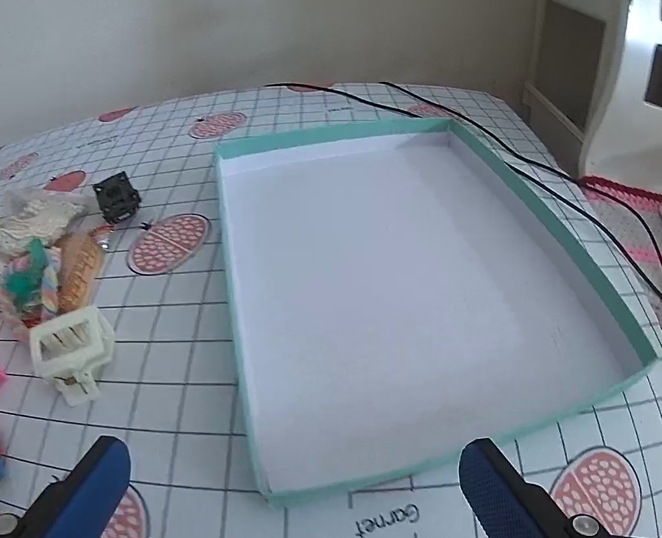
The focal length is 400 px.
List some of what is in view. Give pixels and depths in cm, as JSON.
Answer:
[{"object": "teal box", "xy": [605, 281], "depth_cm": 21.8}]

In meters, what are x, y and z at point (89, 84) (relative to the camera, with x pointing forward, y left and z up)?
(0.554, 0.404, 0.339)

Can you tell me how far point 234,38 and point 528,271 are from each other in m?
0.534

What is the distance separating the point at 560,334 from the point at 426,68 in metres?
0.503

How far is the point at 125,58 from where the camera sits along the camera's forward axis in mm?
536

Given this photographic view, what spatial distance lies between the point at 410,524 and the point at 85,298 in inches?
9.91

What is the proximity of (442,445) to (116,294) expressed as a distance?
23.8 centimetres

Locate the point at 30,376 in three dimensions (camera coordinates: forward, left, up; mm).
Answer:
(211, 205, -67)

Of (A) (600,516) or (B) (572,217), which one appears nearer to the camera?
(A) (600,516)

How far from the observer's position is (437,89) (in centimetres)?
51.7

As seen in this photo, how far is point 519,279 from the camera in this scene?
0.262 metres

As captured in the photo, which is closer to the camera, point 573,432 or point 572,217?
point 573,432

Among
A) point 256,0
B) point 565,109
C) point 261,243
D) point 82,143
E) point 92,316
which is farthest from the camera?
point 565,109

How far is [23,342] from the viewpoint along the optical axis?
22.9 cm

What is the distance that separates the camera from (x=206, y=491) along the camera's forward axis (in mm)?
168

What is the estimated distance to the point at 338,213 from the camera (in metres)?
0.310

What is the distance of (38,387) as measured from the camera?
20.5 centimetres

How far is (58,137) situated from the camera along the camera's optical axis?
49.3cm
